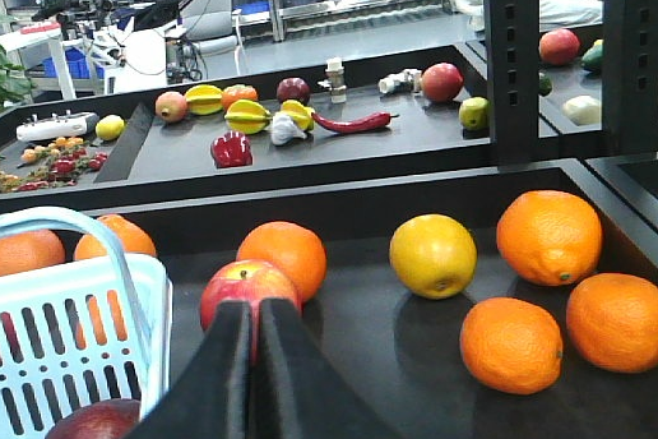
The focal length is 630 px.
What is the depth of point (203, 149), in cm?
127.2
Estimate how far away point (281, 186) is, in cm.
89.9
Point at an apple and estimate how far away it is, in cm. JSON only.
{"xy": [87, 434], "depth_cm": 43.2}
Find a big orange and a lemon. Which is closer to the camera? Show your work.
Big orange: at (614, 309), depth ≈ 47.5 cm
Lemon: at (432, 249), depth ≈ 60.4 cm
Depths: 47.5 < 60.4
Closer to the camera: big orange
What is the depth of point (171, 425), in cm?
7.6
